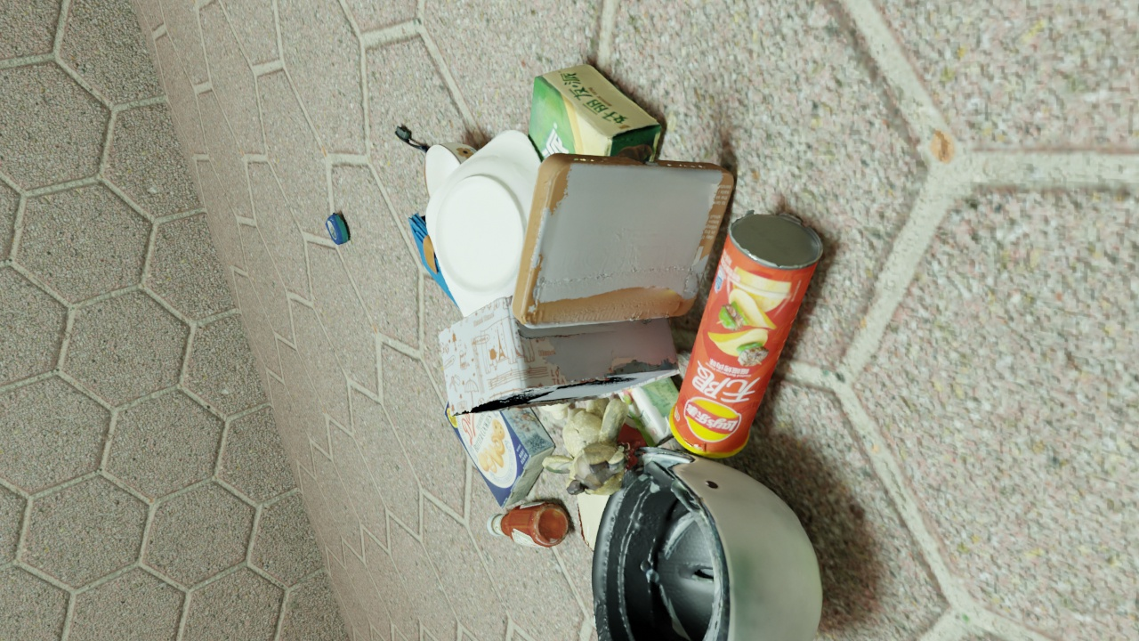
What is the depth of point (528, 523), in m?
1.153
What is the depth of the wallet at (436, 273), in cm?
111.0
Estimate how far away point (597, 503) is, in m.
0.871
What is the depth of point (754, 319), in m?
0.622
